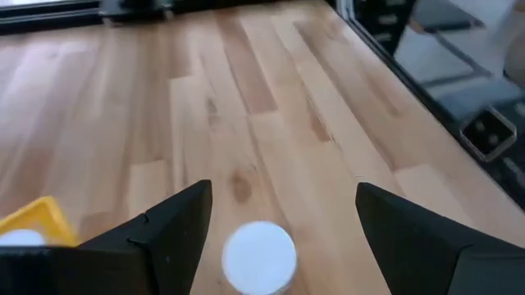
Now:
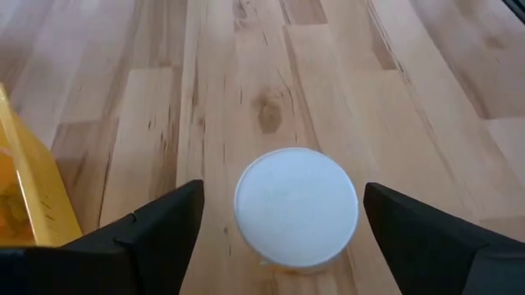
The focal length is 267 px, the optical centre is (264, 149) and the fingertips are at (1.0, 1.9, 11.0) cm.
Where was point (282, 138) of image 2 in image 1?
[253, 205]
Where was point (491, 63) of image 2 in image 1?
[395, 128]
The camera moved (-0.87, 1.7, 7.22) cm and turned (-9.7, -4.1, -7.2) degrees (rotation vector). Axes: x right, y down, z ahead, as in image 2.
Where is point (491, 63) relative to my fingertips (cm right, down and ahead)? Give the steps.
In image 1: (395, 128)
Lens distortion: small
Corrected for the turn = (395, 128) rotated by (9.7, 4.1, 7.2) degrees = (428, 99)
Disparity in x = 428 - 491 = -63 px
Pixels from centre = 428 - 264 = 164 px
Depth = (focal length * move right - pixels from centre * move ahead) / disparity = (267 * (-0.87) - 164 * 7.22) / (-63) = (-232.29 - 1184.08) / (-63) = -1416.37 / (-63) = 22.5 cm
Right of the camera: about 19.5 cm
Down from the camera: about -7.4 cm
From the fingertips = (right, down, depth) - fingertips = (19.5, -7.4, 22.5) - (1.0, 1.9, 11.0) = (18.5, -9.3, 11.5) cm
Would closing now pinch that exact spot? no
